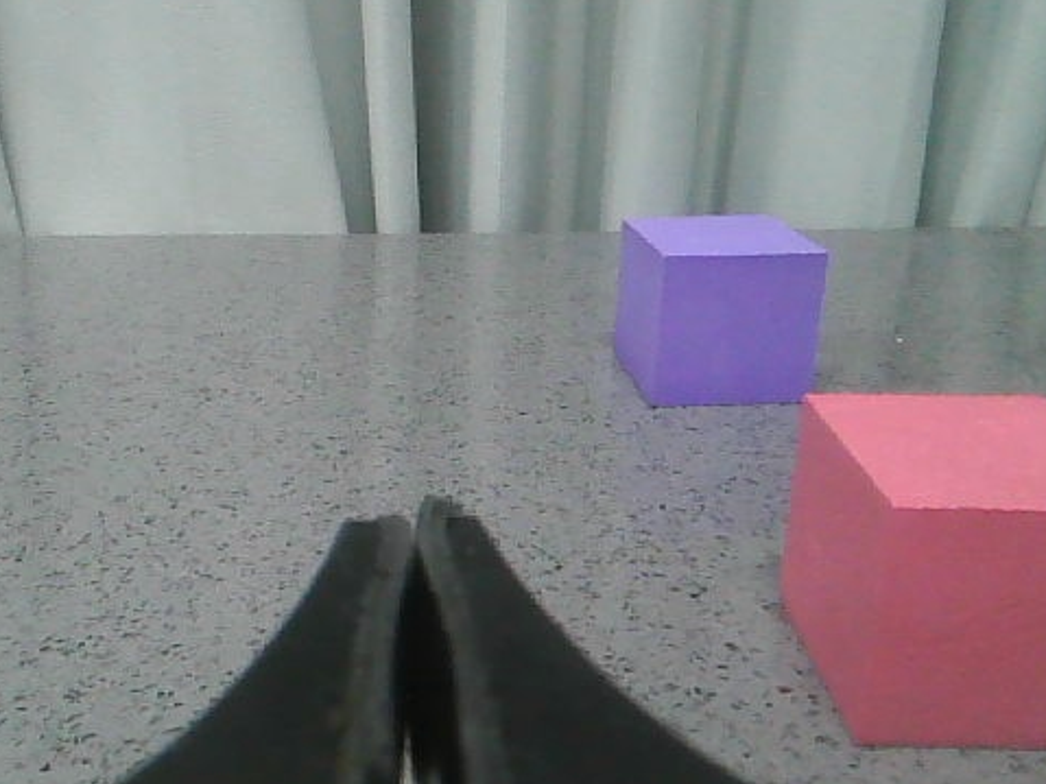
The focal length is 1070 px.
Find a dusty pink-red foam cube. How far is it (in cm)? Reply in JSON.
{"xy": [942, 579], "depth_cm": 21.9}
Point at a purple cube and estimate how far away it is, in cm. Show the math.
Pixel: (723, 289)
Opposite edges: (619, 310), (819, 310)
Span in pixels = 819 − 619 = 200 px
True span ≈ 7.9 cm
Depth = focal length × true span / span in pixels = 1070 × 7.9 / 200 = 42.3 cm
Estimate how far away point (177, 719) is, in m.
0.242
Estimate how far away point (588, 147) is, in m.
0.684
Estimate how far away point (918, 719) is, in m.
0.231
